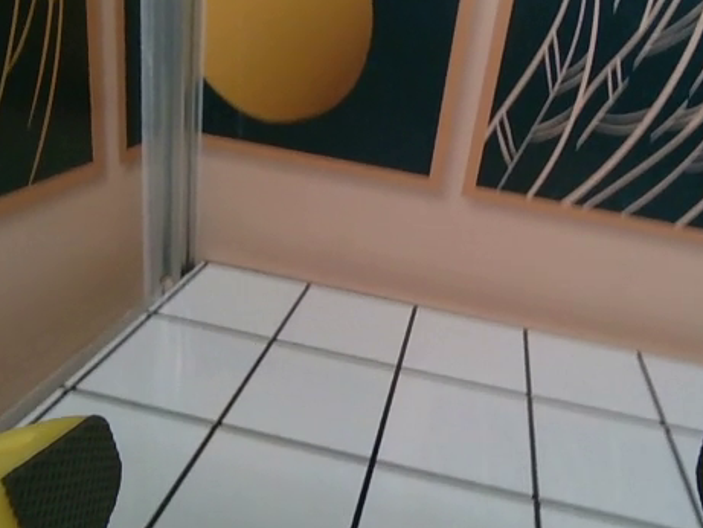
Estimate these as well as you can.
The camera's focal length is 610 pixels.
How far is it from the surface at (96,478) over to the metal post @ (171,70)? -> 47.6 centimeters.
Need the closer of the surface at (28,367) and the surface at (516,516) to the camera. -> The surface at (516,516).
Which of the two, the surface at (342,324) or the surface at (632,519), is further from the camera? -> The surface at (342,324).
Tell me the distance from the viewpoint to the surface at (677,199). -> 48.2 centimeters.
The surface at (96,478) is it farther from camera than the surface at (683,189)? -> No.
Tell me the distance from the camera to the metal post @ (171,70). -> 51.4 centimeters.
